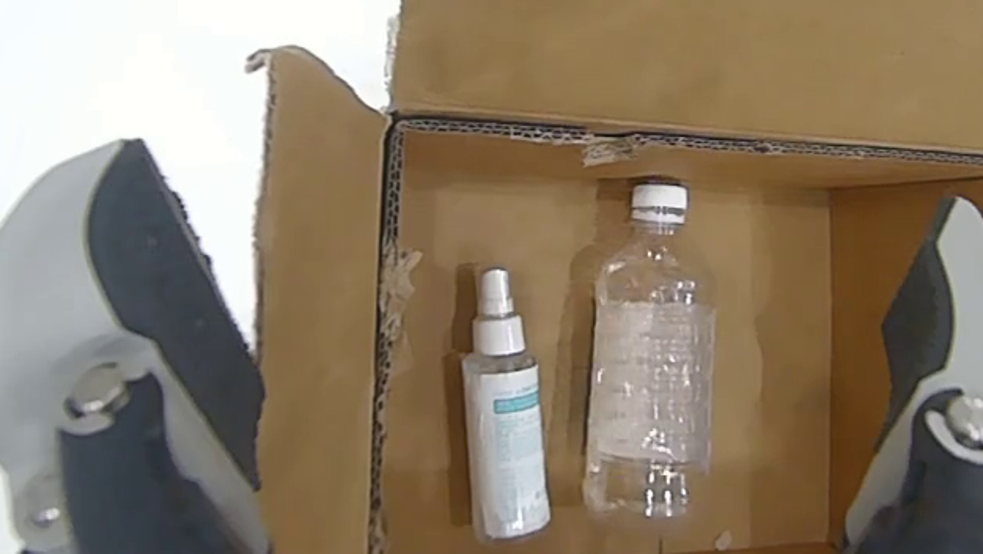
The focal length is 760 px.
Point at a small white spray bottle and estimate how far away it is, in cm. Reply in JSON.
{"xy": [504, 416], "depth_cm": 38.0}
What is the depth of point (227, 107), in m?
0.39
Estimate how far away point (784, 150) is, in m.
0.30
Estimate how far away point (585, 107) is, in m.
0.27
